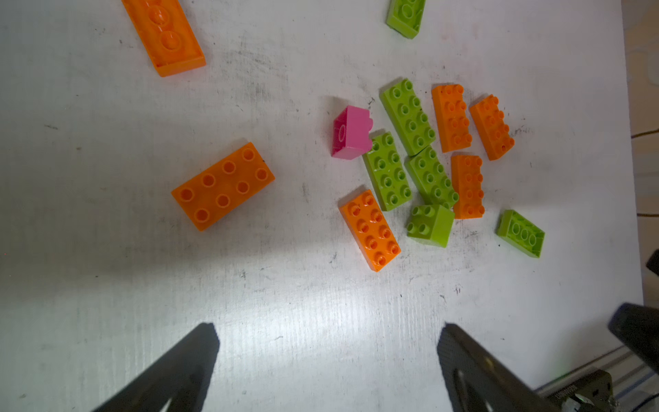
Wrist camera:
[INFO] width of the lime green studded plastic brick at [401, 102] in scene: 3.3 centimetres
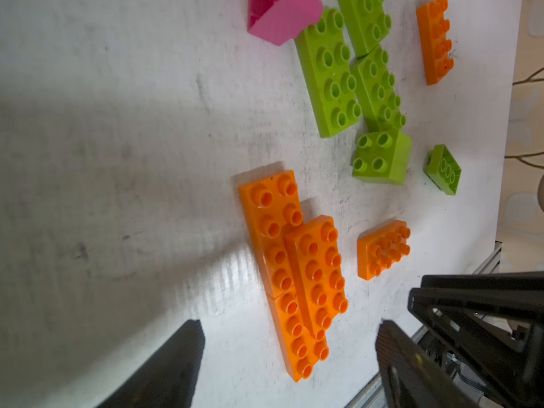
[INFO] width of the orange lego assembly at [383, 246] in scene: 3.1 centimetres
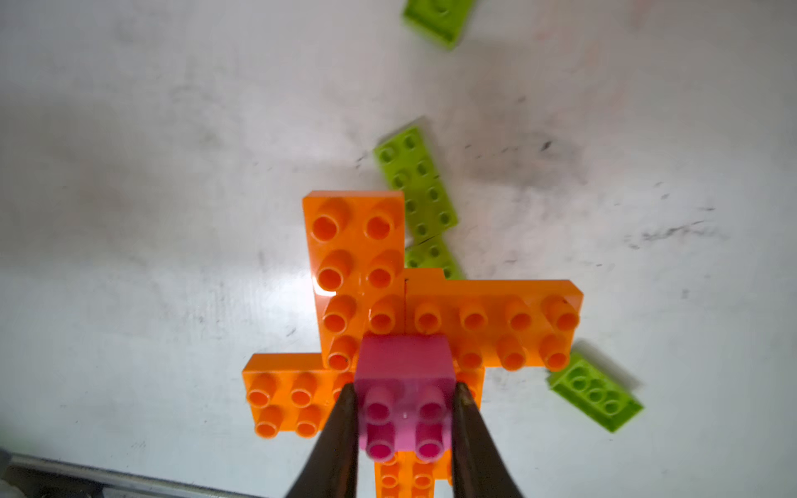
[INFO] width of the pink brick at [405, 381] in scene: 3.0 centimetres
